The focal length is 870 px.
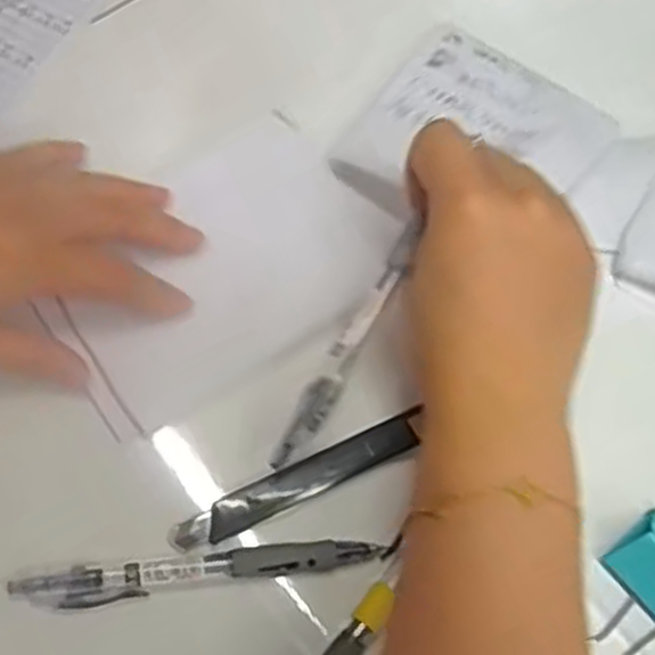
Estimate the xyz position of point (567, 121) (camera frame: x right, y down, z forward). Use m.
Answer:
(0.106, -0.092, 0.411)

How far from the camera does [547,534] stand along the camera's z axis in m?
0.28

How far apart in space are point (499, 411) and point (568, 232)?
0.233 ft

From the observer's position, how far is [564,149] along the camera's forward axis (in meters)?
0.40

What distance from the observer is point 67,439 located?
34.4 centimetres

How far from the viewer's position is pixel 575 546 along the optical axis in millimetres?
289

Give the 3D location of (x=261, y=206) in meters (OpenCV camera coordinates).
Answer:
(-0.030, -0.054, 0.390)

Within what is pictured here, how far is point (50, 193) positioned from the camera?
0.34 m

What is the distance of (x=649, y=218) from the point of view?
40.7 cm

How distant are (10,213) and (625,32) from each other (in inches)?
12.51

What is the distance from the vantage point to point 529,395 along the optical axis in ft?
0.96

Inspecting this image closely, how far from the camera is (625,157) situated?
416 millimetres

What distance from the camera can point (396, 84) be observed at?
41.5 cm

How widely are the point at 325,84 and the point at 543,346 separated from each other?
18.7 centimetres

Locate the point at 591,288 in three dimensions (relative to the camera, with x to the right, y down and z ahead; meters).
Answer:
(0.090, -0.013, 0.319)
